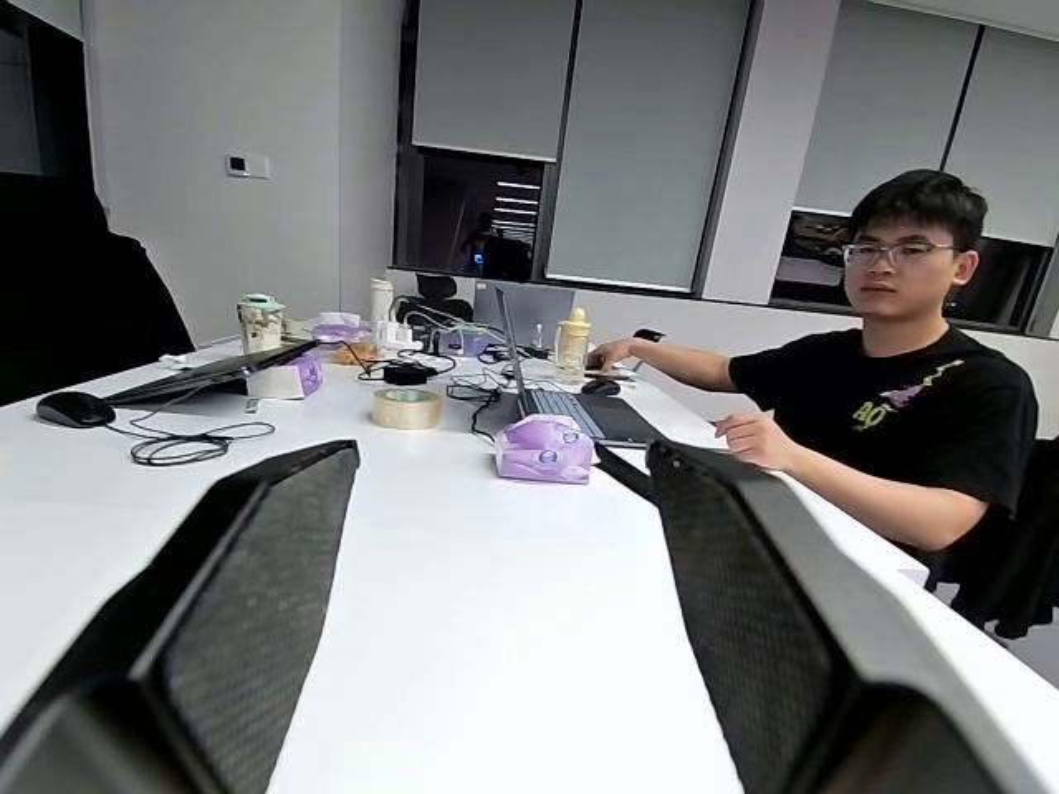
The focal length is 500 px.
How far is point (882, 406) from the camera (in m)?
0.845
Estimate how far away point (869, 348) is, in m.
0.895
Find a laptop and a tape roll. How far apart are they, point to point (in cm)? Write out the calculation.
Laptop: at (608, 420), depth ≈ 90.1 cm
Tape roll: at (402, 409), depth ≈ 77.8 cm
Offset in the image plane ≈ 34.2 cm
Depth offset = 90.1 - 77.8 = 12.3 cm
Total distance = sqrt(offset in the image plane^2 + depth offset^2) = sqrt(34.2^2 + 12.3^2) = 36.3 cm
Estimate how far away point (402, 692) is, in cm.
30.5
